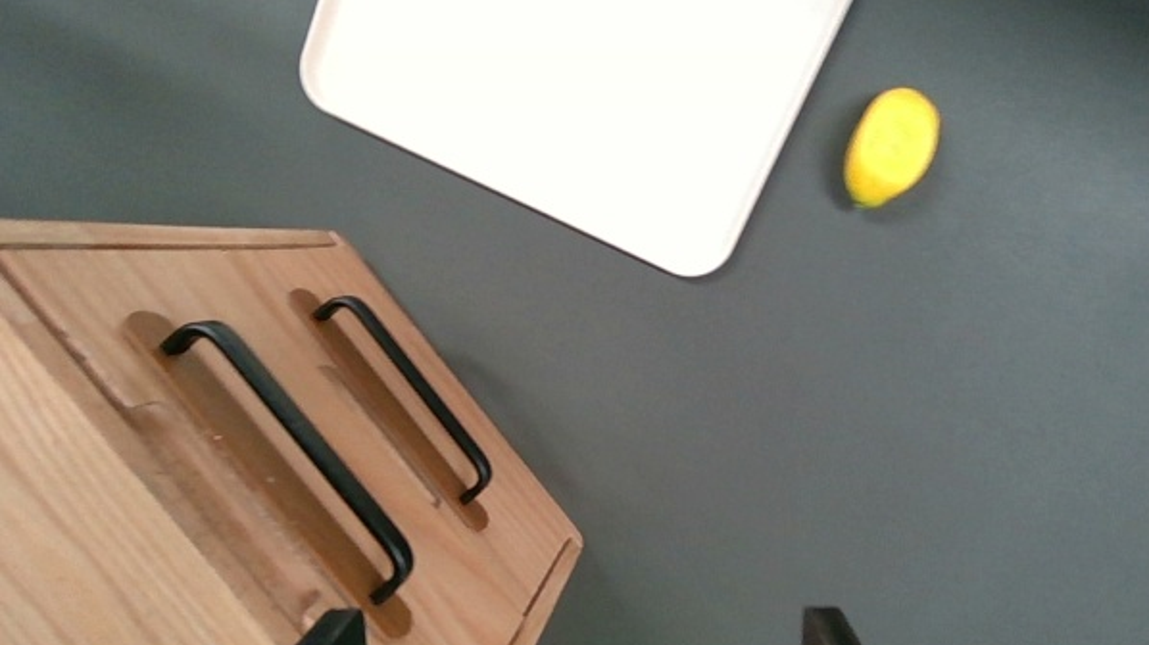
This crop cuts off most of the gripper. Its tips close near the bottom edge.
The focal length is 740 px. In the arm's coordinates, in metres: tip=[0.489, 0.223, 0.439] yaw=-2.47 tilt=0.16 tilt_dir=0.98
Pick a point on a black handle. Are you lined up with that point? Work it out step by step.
Black handle: pixel (220, 333)
Going straight down, the gripper lands at: (701, 333)
Error right in the image: about -0.216 m
Error up in the image: about 0.036 m
Image right, in the arm's axes = (cos(yaw), sin(yaw)) = (cos(-2.47), sin(-2.47)) = (-0.783, -0.622)
Image up, in the arm's axes = (-sin(yaw), cos(yaw)) = (0.622, -0.783)
Move = error right * image right + error up * image up = -0.216 * (-0.783, -0.622) + 0.036 * (0.622, -0.783) = (0.192, 0.106) m
New position = tip + move = (0.489, 0.223) + (0.192, 0.106) = (0.681, 0.329) m
Distance to move = sqrt(0.192^2 + 0.106^2) = 0.219 m
Lined up (within 0.02 m)? 0.219 >= 0.02, so no
